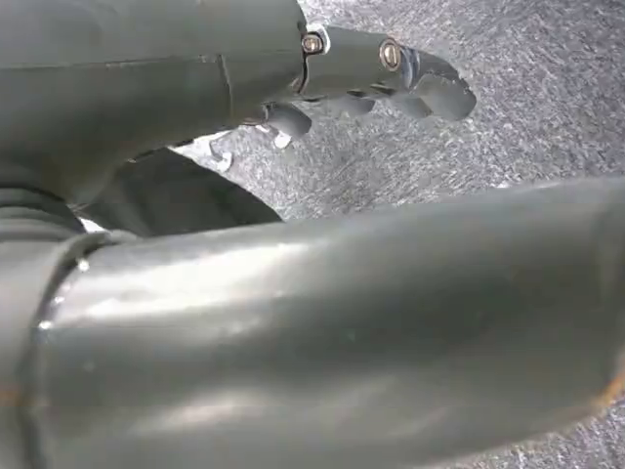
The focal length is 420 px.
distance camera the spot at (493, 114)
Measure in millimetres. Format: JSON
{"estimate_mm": 309}

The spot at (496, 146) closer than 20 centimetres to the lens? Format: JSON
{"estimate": false}

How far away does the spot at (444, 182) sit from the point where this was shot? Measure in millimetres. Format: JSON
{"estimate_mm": 322}

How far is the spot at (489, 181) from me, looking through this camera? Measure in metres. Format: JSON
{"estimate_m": 0.303}

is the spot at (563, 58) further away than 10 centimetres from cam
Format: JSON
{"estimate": true}

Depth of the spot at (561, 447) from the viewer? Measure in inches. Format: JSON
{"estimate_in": 9.6}

